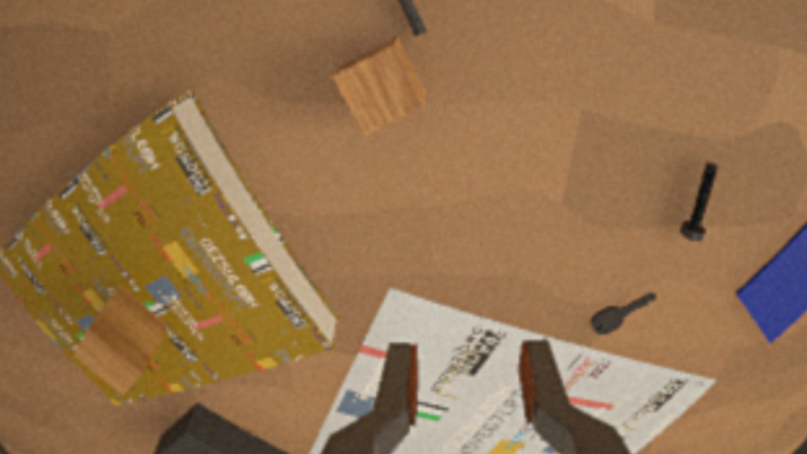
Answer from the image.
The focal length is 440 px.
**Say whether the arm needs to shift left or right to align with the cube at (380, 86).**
left

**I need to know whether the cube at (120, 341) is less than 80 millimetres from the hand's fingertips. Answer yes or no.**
no

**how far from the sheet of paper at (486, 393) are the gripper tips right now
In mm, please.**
183 millimetres

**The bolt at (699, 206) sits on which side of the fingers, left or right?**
right

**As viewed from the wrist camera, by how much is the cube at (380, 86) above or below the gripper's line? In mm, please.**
up: 64 millimetres

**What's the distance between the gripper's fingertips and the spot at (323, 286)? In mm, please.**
133 millimetres

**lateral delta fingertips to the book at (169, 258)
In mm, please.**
left: 150 millimetres

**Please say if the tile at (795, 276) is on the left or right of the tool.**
right

